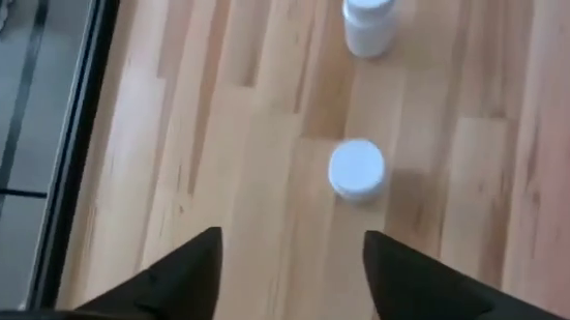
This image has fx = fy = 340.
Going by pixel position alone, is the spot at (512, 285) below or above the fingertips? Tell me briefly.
In the image, the spot at (512, 285) is below the fingertips.
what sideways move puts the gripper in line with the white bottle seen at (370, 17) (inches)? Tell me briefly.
About 2.5in to the right.
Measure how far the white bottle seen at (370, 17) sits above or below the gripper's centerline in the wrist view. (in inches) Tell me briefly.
Move 3.6in up.
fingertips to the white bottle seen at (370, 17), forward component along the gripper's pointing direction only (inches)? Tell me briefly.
6.8in more.
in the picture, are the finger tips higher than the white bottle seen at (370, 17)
No.
